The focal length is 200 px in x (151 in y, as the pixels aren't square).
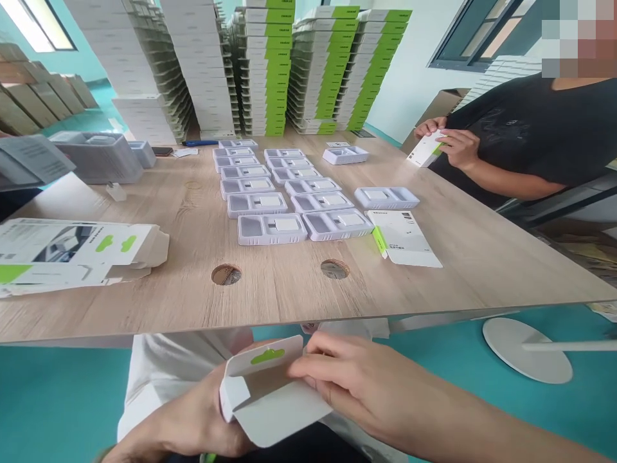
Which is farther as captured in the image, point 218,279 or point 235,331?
point 235,331

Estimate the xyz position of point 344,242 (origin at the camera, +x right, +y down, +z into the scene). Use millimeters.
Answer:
(74, 30, 453)

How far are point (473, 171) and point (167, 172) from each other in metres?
0.98

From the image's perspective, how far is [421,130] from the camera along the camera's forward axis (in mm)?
771

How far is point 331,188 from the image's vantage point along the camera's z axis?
0.57 meters

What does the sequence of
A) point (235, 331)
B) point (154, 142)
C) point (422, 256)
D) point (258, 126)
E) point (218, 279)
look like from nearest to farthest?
point (218, 279)
point (422, 256)
point (235, 331)
point (154, 142)
point (258, 126)

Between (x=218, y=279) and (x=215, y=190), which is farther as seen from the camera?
(x=215, y=190)

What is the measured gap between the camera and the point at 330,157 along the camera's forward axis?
735mm

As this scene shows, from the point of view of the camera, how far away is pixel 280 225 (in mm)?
427

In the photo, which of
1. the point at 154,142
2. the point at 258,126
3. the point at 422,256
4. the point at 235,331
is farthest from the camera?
the point at 258,126

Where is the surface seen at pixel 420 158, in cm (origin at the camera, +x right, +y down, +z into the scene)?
(39.3, -35.2, 80.8)

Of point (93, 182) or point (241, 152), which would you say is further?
point (241, 152)

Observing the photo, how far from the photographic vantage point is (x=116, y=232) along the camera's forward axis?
255mm

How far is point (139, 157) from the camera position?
19.62 inches

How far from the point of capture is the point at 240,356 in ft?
0.60

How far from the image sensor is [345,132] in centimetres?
105.8

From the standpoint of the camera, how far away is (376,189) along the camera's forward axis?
59.5 centimetres

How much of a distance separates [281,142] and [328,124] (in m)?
0.28

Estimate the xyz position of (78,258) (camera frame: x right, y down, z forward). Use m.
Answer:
(-0.314, 0.050, 0.219)

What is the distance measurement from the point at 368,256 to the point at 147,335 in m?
0.51

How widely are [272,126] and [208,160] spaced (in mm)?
390

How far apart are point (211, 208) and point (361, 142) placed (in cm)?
85.4

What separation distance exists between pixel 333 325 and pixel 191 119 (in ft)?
4.23
